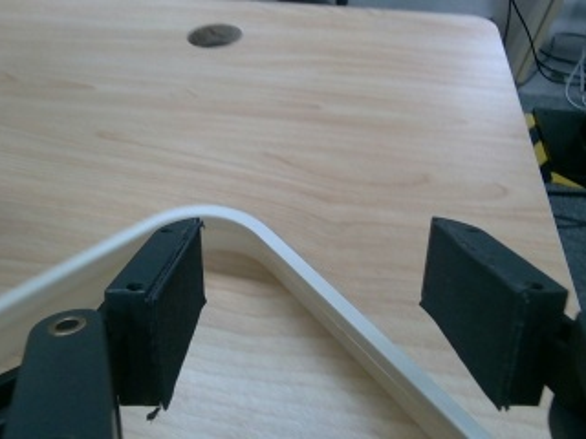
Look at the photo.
From where the picture was taken, the surface at column 317, row 72 is about 312 millimetres away.
The distance between the lens and the surface at column 163, row 150 is 251 millimetres.
The camera is separated from the surface at column 425, row 32 by 357 millimetres.
Comparing the surface at column 229, row 114 with the surface at column 238, row 48, the object at greater depth is the surface at column 238, row 48.
